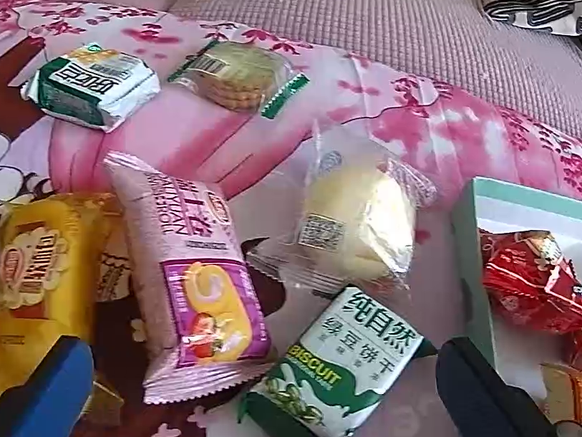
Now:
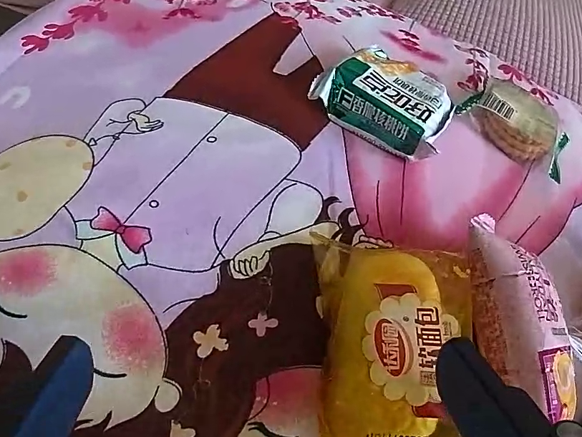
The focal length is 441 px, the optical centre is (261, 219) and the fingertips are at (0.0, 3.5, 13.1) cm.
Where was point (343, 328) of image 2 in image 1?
out of view
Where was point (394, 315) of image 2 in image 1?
[20, 245]
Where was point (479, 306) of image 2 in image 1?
[115, 232]
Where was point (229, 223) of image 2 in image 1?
out of view
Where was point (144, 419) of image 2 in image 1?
out of view
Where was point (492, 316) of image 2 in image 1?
[124, 238]
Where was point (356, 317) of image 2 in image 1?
[1, 253]
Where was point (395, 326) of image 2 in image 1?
[18, 252]
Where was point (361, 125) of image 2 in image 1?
[66, 111]
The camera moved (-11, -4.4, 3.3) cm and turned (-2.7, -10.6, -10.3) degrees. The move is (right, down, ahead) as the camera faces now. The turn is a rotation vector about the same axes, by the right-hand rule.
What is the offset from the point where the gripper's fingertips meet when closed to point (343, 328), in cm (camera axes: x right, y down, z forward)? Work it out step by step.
Match in image 1: out of view, so can't triangulate
Depth: about 14.6 cm
Right of the camera = (x - centre x) * depth / focal length = (343 - 261) * 14.6 / 441 = 2.7 cm
Down from the camera = (y - centre y) * depth / focal length = (328 - 219) * 14.6 / 441 = 3.6 cm
From the fingertips = (right, down, depth) - fingertips = (2.7, 3.6, 14.6) - (0.0, 3.5, 13.1) = (2.7, 0.1, 1.5) cm
Would the fingertips close on that exact spot? maybe
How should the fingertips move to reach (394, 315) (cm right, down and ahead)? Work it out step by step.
Match in image 1: (20, 245)
Lens distortion: too large to triangulate
Depth: about 14.0 cm
Right of the camera: about 4.4 cm
Down from the camera: about 3.2 cm
From the fingertips = (right, down, depth) - fingertips = (4.4, 3.2, 14.0) - (0.0, 3.5, 13.1) = (4.4, -0.3, 0.9) cm
Would the fingertips close on that exact spot? maybe
